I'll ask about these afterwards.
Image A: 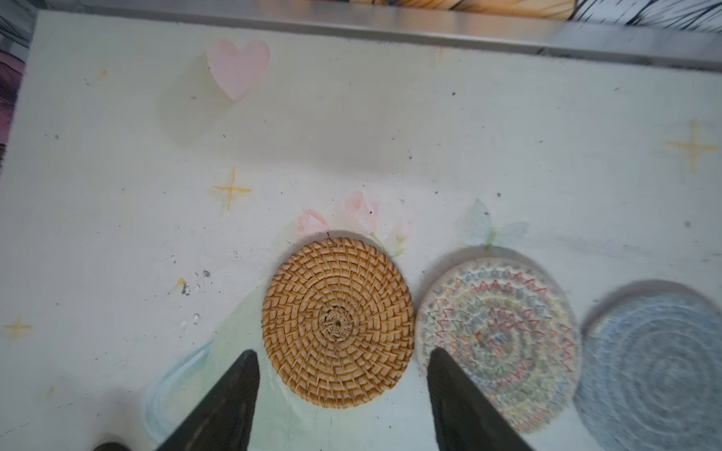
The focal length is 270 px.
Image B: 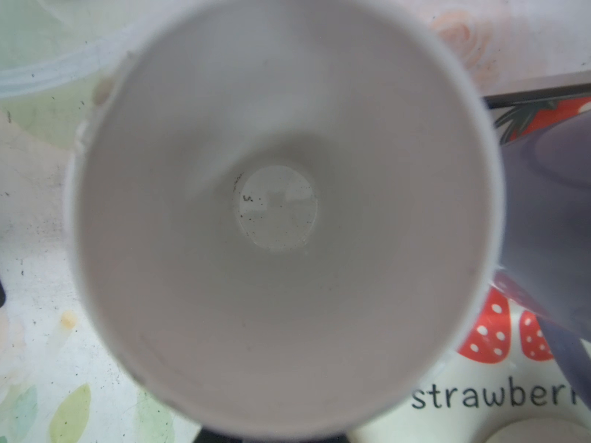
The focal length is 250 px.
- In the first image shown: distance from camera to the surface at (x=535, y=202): 20.0cm
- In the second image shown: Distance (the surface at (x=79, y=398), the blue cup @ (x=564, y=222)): 28.2cm
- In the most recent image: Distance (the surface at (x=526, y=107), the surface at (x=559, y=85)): 3.5cm
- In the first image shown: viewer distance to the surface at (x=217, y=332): 19.9cm
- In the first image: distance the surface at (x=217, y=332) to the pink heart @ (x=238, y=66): 19.4cm
